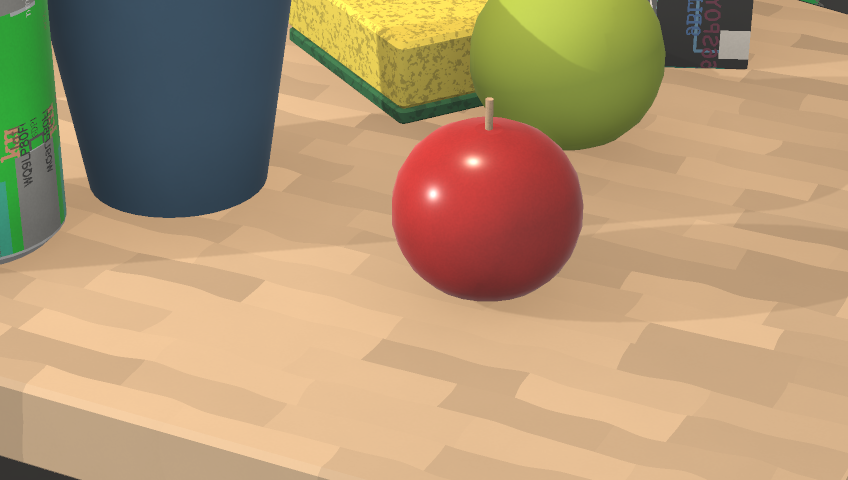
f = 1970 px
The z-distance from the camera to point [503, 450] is 0.562m.
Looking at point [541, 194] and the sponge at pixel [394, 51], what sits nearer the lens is point [541, 194].
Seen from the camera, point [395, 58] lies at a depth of 0.745m.
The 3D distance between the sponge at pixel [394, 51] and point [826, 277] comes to 0.190m.
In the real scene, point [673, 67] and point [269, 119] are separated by 0.195m, point to point.
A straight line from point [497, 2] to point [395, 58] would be 0.051m long.
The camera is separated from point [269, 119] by 0.692m.
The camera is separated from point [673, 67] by 0.805m.
